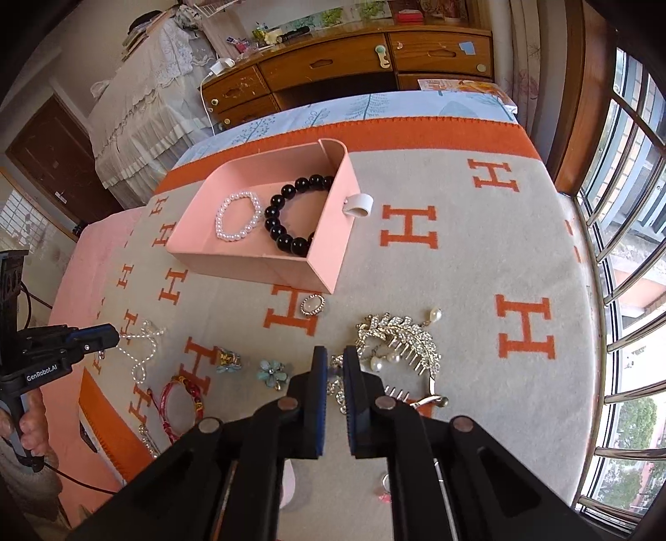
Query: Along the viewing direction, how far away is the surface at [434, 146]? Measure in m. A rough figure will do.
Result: Approx. 0.23 meters.
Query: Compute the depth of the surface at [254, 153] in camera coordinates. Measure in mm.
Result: Approx. 335 millimeters.
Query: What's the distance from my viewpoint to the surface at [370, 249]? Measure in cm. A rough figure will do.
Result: Approx. 20 centimeters.
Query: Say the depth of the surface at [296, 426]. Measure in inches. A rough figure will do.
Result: Approx. 3 inches.
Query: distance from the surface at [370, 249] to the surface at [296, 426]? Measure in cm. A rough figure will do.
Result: Approx. 15 centimeters.
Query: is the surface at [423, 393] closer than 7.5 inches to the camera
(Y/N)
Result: Y.
